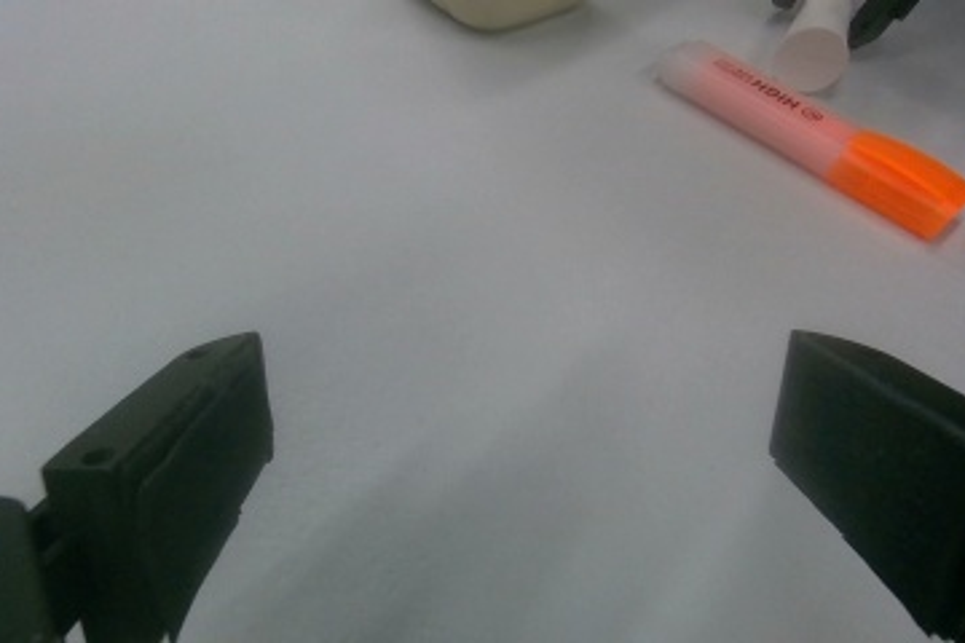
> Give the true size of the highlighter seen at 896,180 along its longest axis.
roughly 5 inches
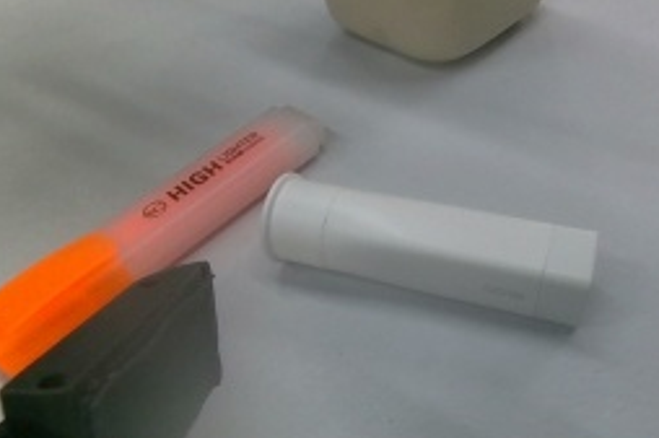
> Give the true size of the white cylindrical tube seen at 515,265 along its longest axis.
roughly 3 inches
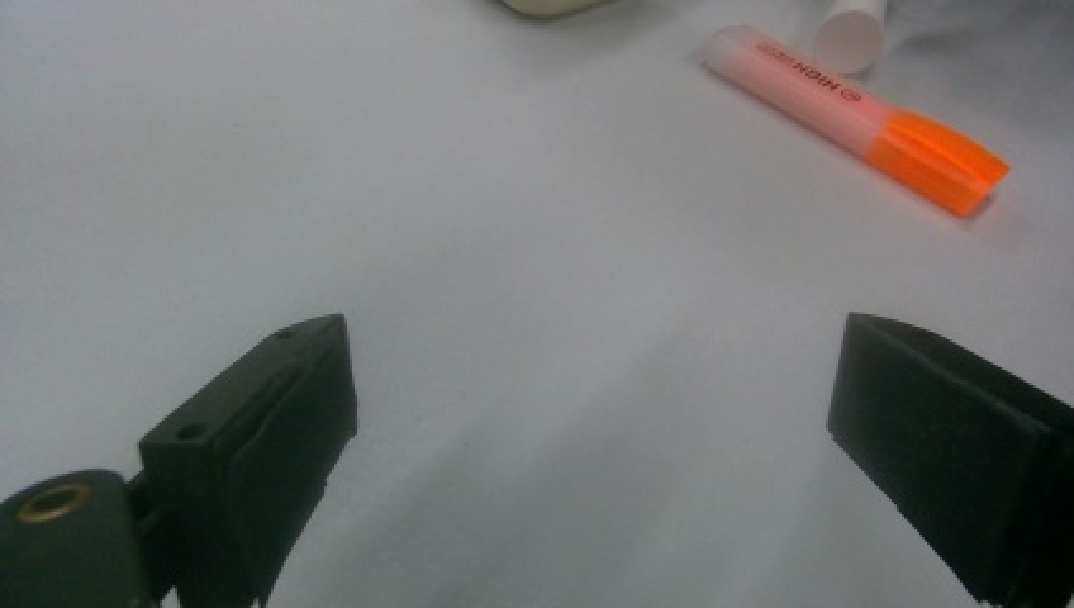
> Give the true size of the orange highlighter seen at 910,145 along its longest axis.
roughly 5 inches
